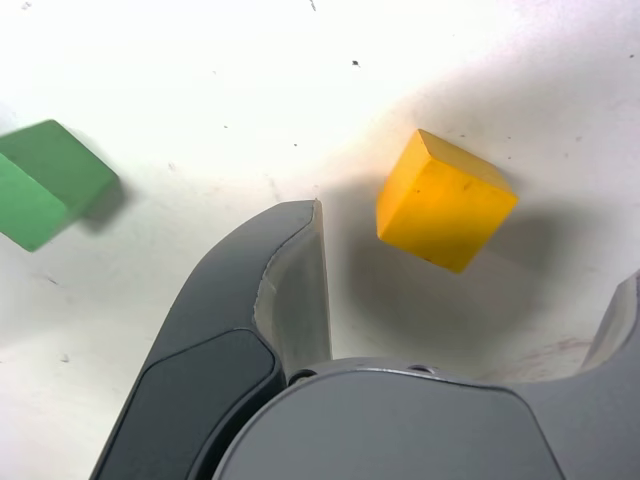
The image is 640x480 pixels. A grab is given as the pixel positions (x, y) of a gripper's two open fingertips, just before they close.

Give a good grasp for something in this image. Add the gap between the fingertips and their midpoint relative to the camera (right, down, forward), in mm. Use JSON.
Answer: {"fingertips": [[360, 222], [522, 159]], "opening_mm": 77, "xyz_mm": [56, -22, 181]}

